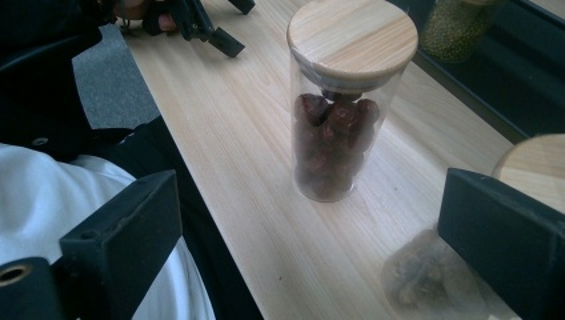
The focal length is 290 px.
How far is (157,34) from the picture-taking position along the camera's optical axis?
0.422m

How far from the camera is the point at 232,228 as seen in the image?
267 millimetres

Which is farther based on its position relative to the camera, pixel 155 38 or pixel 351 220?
pixel 155 38

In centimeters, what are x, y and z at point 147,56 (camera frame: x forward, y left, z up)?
(39.7, 18.6, 14.3)

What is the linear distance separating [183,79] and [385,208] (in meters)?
0.287

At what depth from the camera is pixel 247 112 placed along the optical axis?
1.111 feet

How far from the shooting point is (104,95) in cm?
127.8

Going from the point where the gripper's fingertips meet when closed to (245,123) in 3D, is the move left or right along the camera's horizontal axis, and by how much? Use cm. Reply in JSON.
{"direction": "left", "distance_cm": 5.0}

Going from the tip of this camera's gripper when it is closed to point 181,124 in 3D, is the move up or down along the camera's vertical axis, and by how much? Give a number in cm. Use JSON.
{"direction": "up", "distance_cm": 4.7}

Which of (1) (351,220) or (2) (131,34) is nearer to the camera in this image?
(1) (351,220)

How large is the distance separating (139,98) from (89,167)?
1.007 m

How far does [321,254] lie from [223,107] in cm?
20.0

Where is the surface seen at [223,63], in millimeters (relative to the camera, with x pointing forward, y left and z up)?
(386, 78, 129)

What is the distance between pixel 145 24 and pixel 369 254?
1.394ft

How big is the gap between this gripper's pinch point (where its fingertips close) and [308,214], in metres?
0.167

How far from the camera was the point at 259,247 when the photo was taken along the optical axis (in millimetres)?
258

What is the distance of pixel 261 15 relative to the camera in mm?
445

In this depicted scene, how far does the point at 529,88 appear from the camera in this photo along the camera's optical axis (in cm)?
34.0

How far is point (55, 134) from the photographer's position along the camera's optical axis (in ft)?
1.257

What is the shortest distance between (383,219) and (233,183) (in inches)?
5.81

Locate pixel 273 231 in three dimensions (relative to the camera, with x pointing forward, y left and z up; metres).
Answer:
(0.265, 0.007, -0.065)

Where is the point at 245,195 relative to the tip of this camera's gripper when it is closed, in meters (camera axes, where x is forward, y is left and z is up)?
(0.171, 0.044, -0.028)

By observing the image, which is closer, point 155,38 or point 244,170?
point 244,170

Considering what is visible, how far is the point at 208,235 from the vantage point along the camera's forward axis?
0.321 meters

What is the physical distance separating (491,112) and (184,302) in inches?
14.95
